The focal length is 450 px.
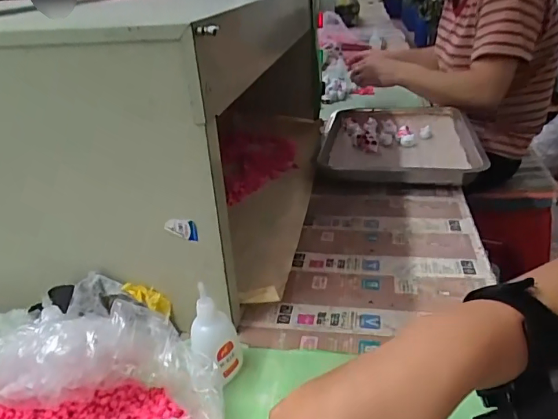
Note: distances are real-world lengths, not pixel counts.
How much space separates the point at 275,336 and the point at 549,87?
708 millimetres

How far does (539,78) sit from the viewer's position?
786mm

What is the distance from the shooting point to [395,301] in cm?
45.1

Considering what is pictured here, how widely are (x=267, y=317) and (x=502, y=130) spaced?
633 mm

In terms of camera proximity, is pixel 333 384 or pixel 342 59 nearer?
pixel 333 384

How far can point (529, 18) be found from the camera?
2.249 feet

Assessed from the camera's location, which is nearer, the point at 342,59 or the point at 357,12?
the point at 342,59

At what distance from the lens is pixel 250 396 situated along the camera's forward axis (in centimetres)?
36.8

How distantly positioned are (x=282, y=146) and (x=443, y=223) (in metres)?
0.326

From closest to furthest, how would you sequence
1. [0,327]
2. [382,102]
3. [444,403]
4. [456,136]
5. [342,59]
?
[444,403]
[0,327]
[456,136]
[382,102]
[342,59]

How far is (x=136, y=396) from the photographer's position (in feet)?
1.178

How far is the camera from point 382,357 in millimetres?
255

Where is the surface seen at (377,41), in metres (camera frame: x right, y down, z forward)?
(0.252, -0.428, 1.155)

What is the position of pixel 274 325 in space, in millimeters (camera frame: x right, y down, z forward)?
(-5, 113, 442)

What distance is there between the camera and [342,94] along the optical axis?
0.959m

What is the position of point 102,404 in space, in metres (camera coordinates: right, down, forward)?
(-0.136, 0.150, 0.349)

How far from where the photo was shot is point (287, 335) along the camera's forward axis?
0.429 meters

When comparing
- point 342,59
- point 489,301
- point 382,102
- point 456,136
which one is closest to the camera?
point 489,301

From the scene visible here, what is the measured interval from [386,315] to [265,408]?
5.88 inches

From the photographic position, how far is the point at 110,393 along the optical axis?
0.356 m

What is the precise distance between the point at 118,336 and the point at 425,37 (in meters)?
1.588

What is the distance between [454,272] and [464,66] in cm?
46.7

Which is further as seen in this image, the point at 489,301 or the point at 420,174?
the point at 420,174
